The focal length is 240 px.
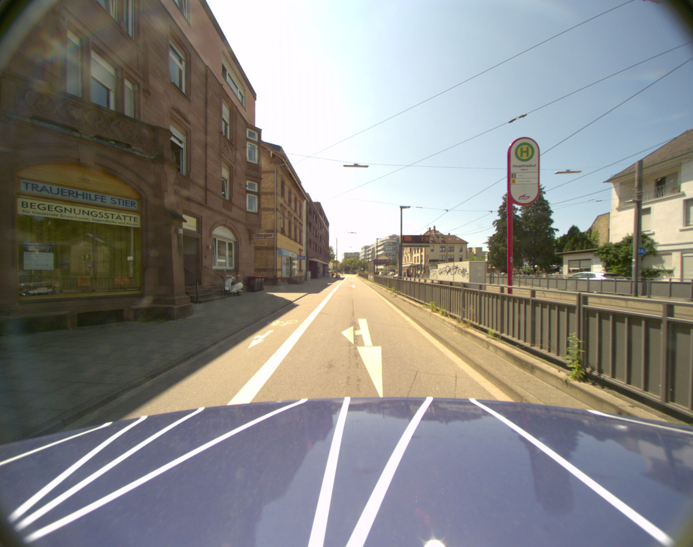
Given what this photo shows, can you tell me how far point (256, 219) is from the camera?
16.9m

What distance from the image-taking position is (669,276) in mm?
18941

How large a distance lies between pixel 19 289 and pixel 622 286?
2248cm

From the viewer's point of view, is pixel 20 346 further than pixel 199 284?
No

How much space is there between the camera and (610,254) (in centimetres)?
2277

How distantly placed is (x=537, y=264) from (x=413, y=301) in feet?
142

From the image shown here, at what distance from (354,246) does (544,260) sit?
142ft

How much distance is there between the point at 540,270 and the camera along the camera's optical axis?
134 ft

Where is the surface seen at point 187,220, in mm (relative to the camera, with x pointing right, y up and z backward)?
(-7154, 2472, -10827)

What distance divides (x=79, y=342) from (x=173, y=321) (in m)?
1.84

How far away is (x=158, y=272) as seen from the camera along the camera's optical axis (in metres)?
6.94

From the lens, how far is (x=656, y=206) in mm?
19728

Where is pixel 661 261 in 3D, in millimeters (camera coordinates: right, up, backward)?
(25109, 1145, -19496)

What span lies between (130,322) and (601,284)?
20.9 metres

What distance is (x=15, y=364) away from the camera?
402 centimetres

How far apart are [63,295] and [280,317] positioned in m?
5.51

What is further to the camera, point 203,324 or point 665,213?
point 665,213

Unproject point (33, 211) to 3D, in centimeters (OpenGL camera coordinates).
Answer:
(-702, 146, -544)

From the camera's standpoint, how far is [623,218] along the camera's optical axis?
22139 mm

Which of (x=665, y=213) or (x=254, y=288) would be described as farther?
(x=665, y=213)

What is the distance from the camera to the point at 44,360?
4.23m

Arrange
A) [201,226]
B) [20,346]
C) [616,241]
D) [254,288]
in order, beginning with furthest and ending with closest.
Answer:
[616,241], [254,288], [201,226], [20,346]

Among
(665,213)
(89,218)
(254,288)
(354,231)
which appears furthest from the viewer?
(354,231)
